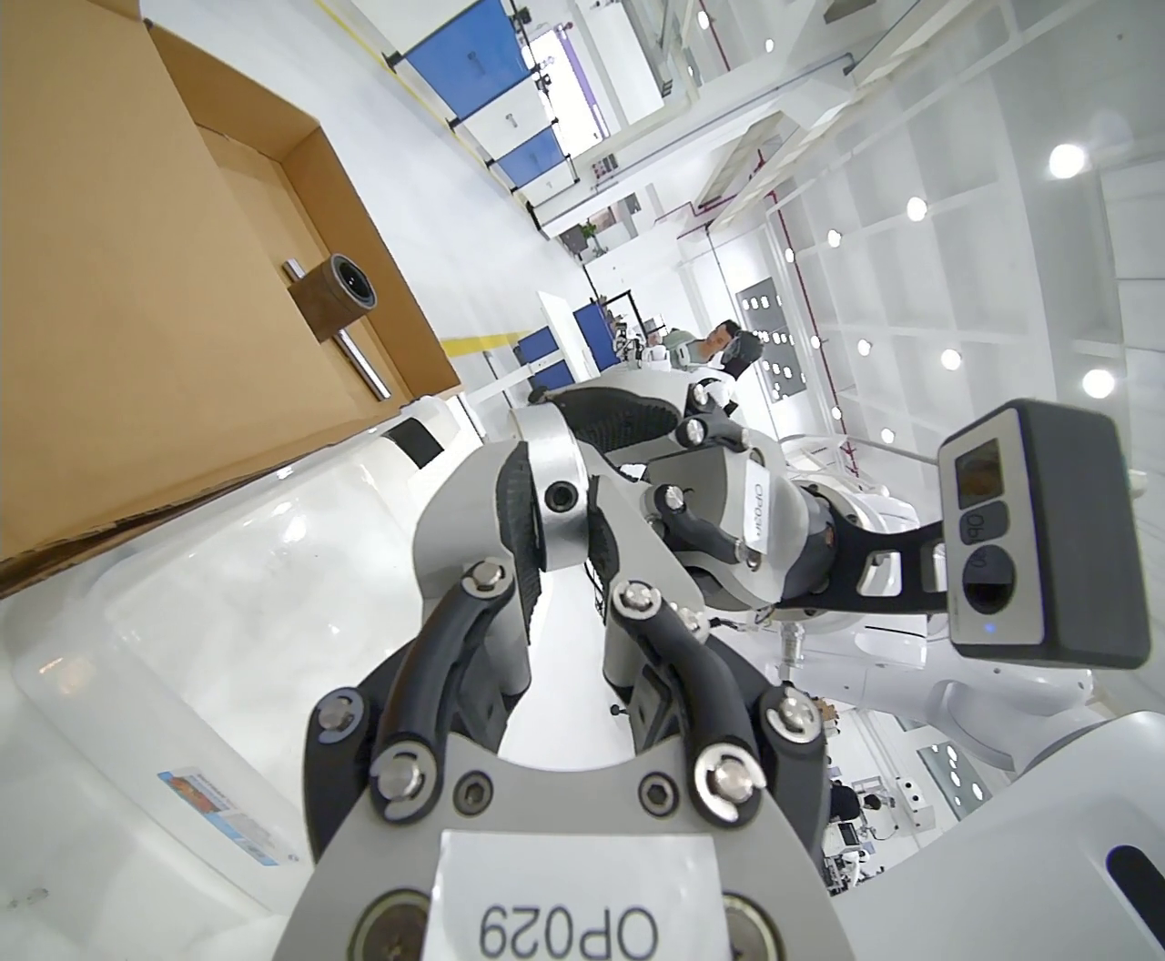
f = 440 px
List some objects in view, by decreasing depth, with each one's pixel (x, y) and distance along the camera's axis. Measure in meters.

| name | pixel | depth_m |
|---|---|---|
| blue storage cabinet | [592, 320] | 2.924 |
| silver metal rod | [359, 360] | 0.437 |
| brown metal cylinder | [335, 293] | 0.355 |

